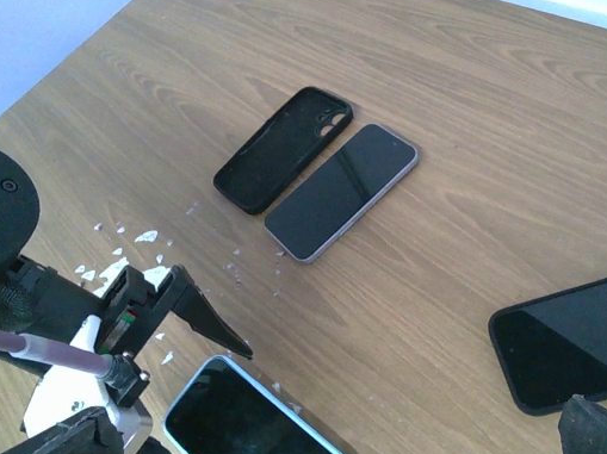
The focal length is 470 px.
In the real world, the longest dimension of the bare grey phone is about 14.8 centimetres.
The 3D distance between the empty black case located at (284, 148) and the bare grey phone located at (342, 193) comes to 9.6 centimetres.
